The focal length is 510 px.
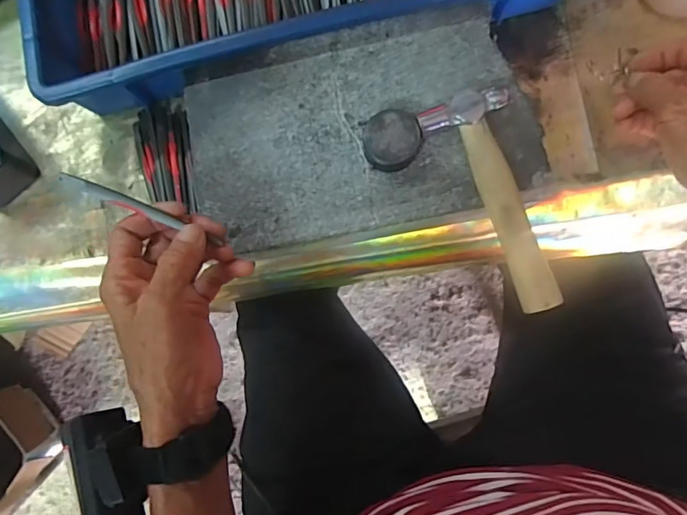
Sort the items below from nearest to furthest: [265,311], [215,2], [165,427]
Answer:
[165,427] → [215,2] → [265,311]

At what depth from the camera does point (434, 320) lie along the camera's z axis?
0.931 metres

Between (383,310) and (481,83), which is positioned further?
(383,310)

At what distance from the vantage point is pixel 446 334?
3.033 ft

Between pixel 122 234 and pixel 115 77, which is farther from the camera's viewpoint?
pixel 115 77

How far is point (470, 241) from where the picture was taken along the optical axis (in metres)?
0.424

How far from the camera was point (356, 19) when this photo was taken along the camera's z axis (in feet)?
1.227

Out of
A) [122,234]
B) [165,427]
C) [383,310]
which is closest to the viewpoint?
[165,427]

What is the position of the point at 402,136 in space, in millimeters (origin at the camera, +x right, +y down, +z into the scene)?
(38, -81, 341)

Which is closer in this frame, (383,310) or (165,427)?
(165,427)

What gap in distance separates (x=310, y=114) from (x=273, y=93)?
1.25 inches

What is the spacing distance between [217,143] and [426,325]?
64.7 centimetres

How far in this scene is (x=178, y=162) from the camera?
41.5 centimetres

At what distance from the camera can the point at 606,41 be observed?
41.7cm

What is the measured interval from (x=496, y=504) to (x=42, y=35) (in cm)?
46.0

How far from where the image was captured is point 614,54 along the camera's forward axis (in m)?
0.415

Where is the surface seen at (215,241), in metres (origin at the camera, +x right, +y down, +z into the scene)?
(-0.077, -0.009, 0.301)

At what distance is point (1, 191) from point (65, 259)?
76mm

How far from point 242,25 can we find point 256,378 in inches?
12.36

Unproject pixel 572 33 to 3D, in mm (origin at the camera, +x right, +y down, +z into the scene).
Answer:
(181, -179, 419)

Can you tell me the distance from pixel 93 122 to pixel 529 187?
1.193 feet

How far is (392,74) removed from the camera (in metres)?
0.366

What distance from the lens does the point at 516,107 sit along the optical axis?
358 mm
